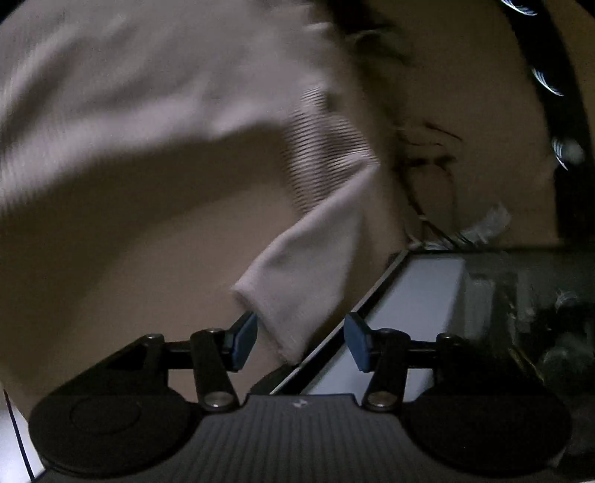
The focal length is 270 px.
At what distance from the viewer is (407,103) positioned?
38.6 centimetres

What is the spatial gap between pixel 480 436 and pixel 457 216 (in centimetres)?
45.0

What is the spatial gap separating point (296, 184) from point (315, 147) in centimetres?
4.4

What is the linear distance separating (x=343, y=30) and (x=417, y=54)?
0.419 feet

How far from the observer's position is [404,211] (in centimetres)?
42.1

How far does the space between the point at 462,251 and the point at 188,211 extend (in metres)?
0.41

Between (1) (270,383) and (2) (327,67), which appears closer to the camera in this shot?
(1) (270,383)

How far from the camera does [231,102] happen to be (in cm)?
17.9

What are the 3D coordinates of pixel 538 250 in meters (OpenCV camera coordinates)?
(0.385, -0.007, 0.328)

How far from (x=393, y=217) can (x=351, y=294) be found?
159 millimetres

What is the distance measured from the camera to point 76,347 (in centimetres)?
10.0

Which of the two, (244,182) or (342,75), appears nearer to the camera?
(244,182)

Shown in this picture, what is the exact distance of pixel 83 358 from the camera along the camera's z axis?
0.334ft

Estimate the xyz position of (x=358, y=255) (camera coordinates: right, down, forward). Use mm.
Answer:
(66, 1, 303)

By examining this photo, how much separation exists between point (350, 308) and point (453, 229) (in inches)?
10.45

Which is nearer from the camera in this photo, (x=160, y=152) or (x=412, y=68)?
(x=160, y=152)

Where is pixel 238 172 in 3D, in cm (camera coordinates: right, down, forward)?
(-4.0, -5.6, 18.4)

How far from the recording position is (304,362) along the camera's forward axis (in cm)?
22.0

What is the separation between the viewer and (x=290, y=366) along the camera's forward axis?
21.5cm

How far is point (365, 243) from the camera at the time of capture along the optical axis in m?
0.32

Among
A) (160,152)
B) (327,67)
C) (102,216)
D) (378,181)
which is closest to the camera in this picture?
(102,216)

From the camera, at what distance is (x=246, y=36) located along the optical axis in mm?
190

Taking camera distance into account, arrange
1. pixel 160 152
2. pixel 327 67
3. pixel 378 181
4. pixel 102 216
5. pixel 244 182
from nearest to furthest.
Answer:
pixel 102 216 → pixel 160 152 → pixel 244 182 → pixel 327 67 → pixel 378 181
